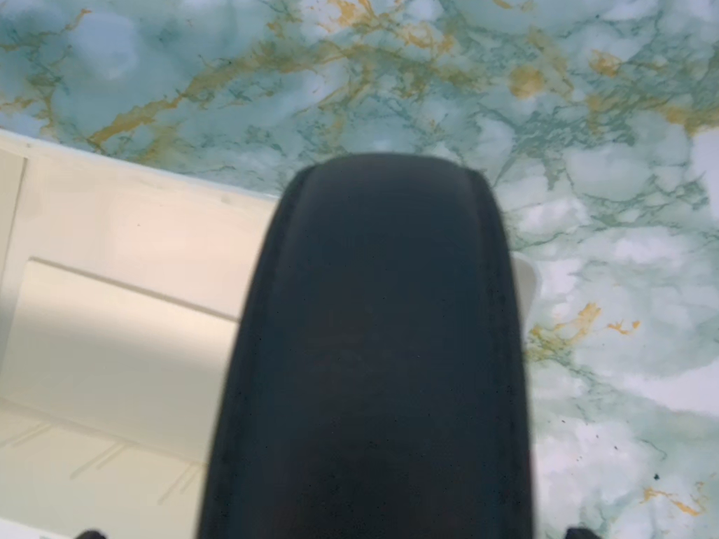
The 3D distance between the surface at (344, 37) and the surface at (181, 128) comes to 8.5 centimeters.
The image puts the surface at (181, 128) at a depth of 21.8 centimeters.
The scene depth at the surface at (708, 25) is 22.9 centimeters.
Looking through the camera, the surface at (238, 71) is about 22.0 centimeters away.
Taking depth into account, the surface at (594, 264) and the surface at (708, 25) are 11.3 centimeters apart.
